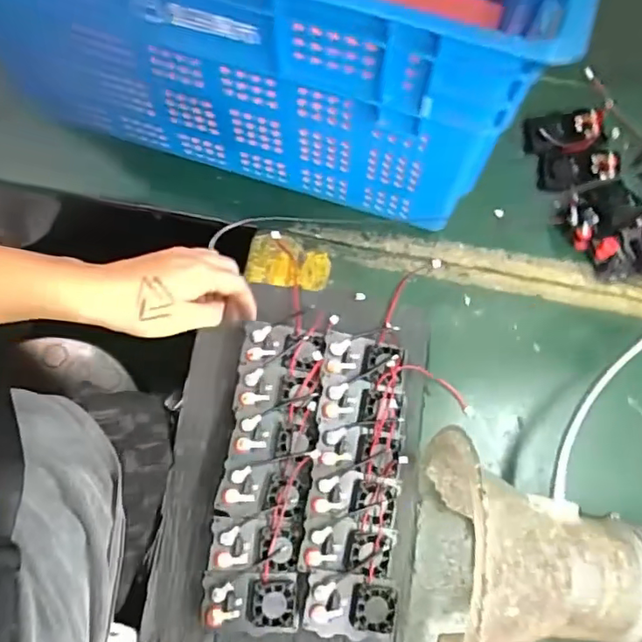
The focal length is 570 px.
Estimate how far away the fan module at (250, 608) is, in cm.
54.7
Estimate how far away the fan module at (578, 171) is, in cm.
69.0
